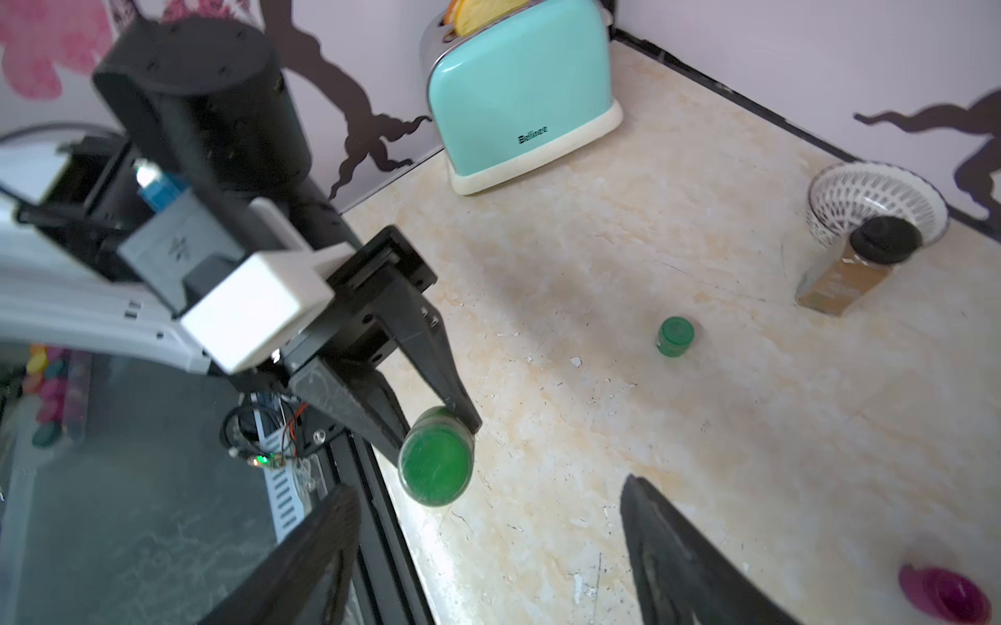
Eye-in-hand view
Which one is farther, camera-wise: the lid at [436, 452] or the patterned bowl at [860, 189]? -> The patterned bowl
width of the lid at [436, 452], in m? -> Approximately 0.032 metres
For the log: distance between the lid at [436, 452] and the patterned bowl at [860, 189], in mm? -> Approximately 550 millimetres
